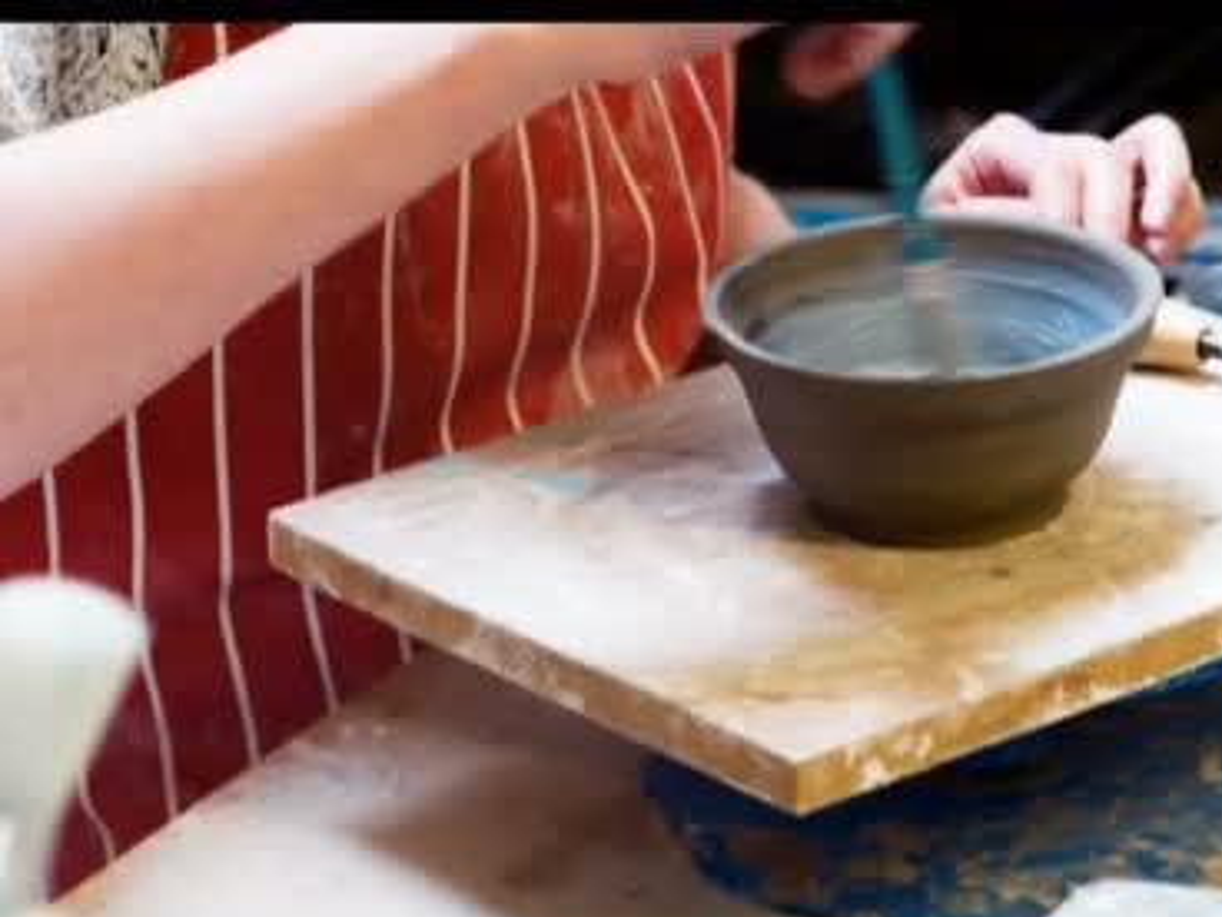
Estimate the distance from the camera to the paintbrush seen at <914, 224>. 1.59 m
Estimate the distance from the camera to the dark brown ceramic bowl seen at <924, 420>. 1.50 m
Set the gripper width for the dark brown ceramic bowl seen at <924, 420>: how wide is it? 0.12 m
